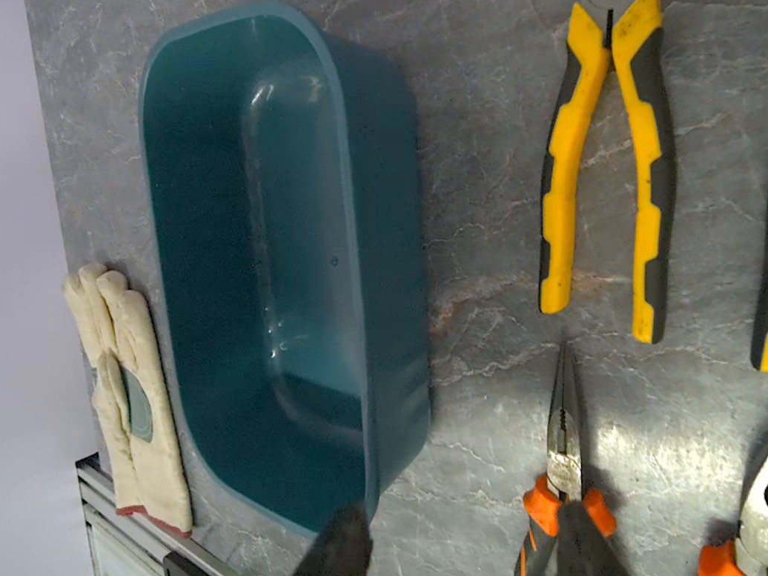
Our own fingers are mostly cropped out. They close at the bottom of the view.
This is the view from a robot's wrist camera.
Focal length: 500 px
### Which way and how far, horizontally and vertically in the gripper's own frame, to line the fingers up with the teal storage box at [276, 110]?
4.5 inches left, 0.9 inches up

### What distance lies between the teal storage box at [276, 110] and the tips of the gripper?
10.8 inches

